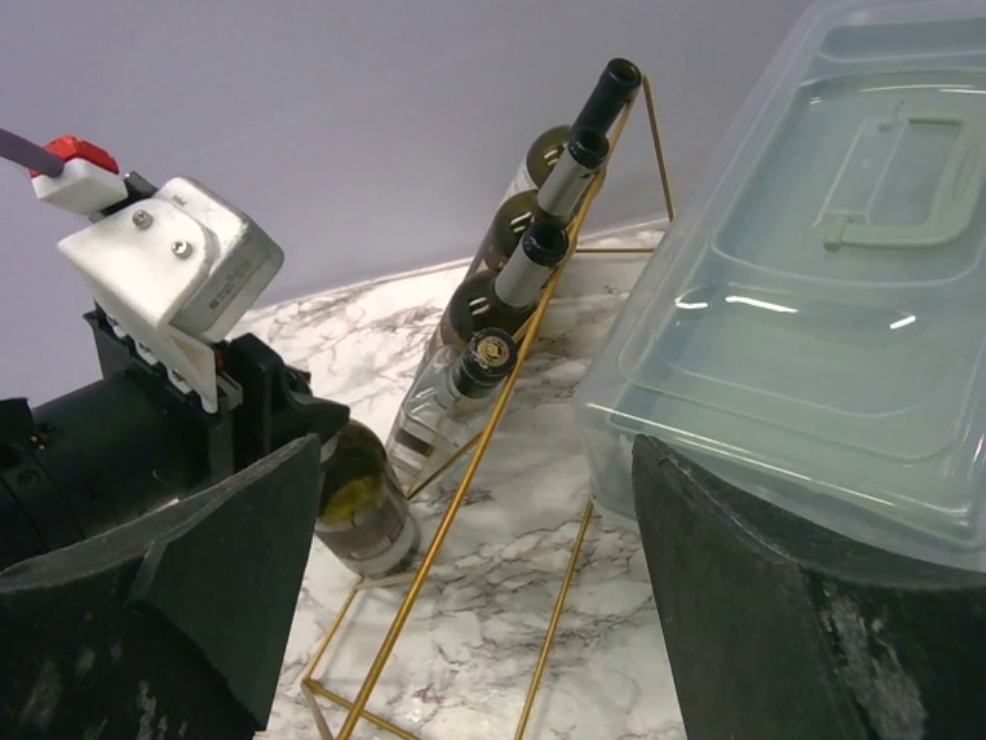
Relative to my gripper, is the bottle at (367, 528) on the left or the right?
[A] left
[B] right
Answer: [A] left
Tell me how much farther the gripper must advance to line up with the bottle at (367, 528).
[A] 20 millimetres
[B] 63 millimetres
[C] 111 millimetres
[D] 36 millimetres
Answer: [C] 111 millimetres
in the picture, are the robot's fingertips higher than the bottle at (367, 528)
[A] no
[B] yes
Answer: [B] yes
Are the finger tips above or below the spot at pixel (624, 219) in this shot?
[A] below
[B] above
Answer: [A] below
